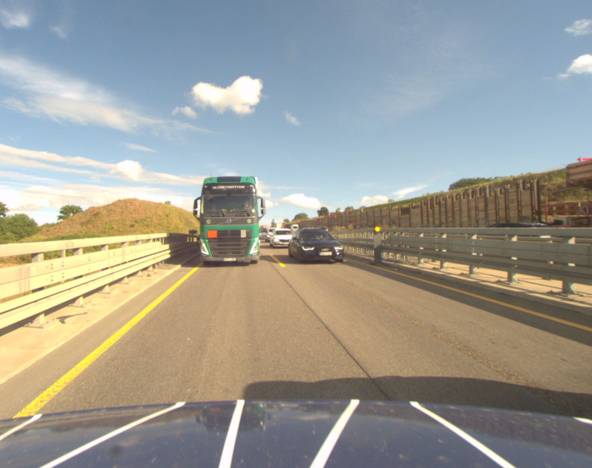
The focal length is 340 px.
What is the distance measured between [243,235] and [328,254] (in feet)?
12.0

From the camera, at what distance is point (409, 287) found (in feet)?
30.6

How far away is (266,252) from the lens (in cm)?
2138

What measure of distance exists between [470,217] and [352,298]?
106 feet

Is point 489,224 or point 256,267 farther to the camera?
point 489,224

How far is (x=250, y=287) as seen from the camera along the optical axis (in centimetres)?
914

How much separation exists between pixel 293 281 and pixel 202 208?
506cm

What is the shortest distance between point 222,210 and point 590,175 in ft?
79.0

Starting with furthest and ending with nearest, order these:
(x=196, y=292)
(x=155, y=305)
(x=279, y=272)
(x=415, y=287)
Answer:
1. (x=279, y=272)
2. (x=415, y=287)
3. (x=196, y=292)
4. (x=155, y=305)

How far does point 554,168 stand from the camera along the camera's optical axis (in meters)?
75.3

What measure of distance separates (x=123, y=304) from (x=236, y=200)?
8.23 meters

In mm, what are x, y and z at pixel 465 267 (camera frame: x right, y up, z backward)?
(4441, -916, -10072)

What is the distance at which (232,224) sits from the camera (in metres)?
13.0

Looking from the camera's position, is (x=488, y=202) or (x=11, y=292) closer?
(x=11, y=292)

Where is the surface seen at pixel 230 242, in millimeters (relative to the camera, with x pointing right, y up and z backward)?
(-2670, -335, -13110)

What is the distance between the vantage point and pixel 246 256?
13612 millimetres

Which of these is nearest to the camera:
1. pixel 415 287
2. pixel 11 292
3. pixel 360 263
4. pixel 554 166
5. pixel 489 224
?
pixel 11 292

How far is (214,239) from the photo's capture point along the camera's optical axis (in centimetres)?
1296

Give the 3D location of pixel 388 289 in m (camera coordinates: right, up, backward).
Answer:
(2.21, -1.40, -9.01)

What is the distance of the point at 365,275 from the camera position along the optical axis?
37.8ft

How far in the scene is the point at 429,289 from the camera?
359 inches

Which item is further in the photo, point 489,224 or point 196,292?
point 489,224

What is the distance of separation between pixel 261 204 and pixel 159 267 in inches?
194
